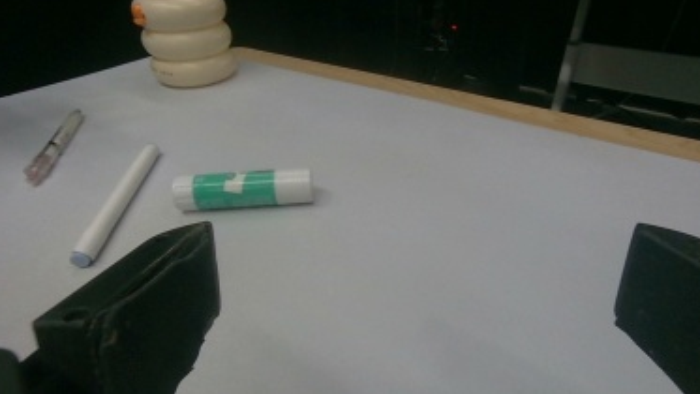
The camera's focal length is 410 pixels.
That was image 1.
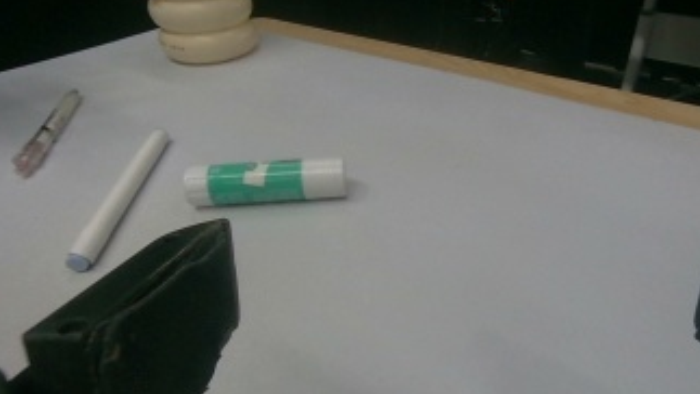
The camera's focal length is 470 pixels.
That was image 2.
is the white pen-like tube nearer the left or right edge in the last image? left
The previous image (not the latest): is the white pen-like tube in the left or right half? left
